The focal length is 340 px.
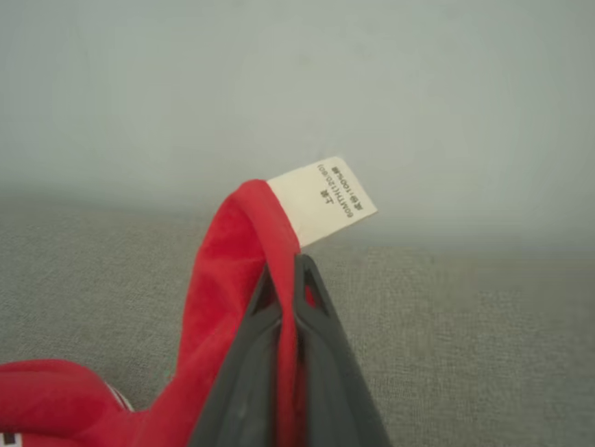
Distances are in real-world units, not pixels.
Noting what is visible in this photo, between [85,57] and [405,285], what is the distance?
369mm

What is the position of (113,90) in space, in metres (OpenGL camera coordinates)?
(-0.190, 0.137, -0.359)

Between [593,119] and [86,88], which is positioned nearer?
[593,119]

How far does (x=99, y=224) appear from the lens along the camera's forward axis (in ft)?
0.856

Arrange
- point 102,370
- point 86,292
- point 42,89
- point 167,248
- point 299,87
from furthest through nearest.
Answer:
point 42,89
point 299,87
point 167,248
point 86,292
point 102,370

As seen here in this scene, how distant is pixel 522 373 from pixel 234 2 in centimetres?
33.9

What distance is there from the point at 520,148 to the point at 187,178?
35.9 centimetres

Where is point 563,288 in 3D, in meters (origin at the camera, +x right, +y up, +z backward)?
(0.184, -0.044, -0.221)

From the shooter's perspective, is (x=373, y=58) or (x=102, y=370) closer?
(x=102, y=370)

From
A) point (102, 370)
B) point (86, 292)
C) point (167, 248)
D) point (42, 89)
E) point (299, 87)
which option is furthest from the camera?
point (42, 89)

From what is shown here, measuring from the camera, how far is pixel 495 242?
39.2cm

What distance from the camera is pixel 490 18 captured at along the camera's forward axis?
270 mm

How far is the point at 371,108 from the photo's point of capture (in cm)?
32.8

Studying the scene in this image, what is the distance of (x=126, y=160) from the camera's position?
40.9 cm

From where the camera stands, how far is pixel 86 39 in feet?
1.092

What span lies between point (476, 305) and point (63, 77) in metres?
0.438

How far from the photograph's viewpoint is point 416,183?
1.197ft

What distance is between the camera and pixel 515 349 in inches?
6.92

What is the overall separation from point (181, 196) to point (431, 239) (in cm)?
31.6

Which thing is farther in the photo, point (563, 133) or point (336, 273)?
point (563, 133)

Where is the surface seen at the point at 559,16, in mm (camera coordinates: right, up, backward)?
(201, 160, -260)

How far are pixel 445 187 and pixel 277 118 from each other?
0.626ft

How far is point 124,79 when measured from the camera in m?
0.350
